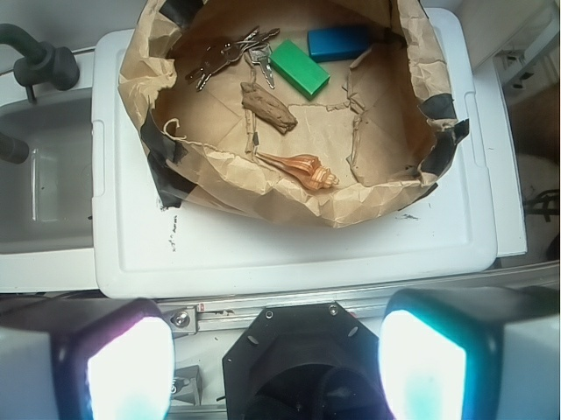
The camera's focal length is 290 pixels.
The spot at pixel (x=248, y=176) and the spot at pixel (x=404, y=136) differ in depth, and the closer of them is the spot at pixel (x=248, y=176).
The camera is separated from the spot at pixel (x=371, y=16) by 11.7 inches.
The distance between the camera and the spot at pixel (x=302, y=31) comes out to 12.2 inches.
